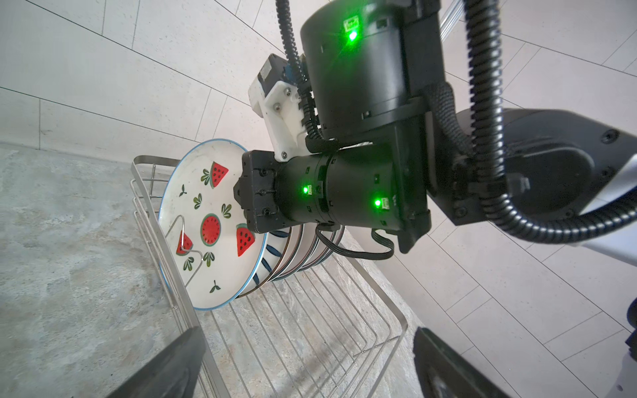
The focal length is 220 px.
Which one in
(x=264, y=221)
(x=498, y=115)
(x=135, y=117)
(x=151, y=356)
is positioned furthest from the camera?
(x=135, y=117)

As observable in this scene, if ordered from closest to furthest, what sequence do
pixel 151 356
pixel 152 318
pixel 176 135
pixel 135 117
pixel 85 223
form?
pixel 151 356 → pixel 152 318 → pixel 85 223 → pixel 135 117 → pixel 176 135

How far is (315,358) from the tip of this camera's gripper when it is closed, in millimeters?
325

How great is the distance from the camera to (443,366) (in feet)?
0.240

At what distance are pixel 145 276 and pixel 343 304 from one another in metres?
0.377

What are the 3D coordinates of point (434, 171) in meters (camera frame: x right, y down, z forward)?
(0.071, -0.021, 0.124)

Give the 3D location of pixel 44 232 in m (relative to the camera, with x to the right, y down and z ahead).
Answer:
(-0.341, 0.023, 0.288)

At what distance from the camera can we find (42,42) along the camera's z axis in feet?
1.061

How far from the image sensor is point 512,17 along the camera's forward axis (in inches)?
23.60

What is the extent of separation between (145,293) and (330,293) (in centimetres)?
34.6

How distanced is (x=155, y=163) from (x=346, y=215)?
1.069ft

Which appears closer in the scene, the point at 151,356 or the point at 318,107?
the point at 318,107

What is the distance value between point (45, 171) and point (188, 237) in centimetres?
25.7

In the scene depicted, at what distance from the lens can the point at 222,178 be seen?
0.314m

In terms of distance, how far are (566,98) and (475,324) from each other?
57.1 centimetres

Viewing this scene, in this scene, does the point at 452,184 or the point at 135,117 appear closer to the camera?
the point at 452,184

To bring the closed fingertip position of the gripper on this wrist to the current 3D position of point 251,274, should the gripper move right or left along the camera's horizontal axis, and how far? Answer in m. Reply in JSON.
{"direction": "left", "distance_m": 0.064}

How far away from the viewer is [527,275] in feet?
1.816

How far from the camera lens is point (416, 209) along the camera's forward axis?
0.437 feet

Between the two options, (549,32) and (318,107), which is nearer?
(318,107)

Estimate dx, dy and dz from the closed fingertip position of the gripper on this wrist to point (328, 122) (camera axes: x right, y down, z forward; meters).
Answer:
(0.013, -0.101, 0.038)

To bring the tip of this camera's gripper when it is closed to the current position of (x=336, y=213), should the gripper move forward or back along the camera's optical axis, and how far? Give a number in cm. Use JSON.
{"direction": "forward", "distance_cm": 6.6}

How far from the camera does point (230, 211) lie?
300 millimetres

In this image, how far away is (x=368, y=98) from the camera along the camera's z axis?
11.6 centimetres

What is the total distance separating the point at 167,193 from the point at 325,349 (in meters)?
0.355

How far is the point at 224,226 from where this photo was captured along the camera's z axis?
30.0 centimetres

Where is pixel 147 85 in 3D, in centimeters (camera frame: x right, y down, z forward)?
(-30.0, -22.5, 41.8)
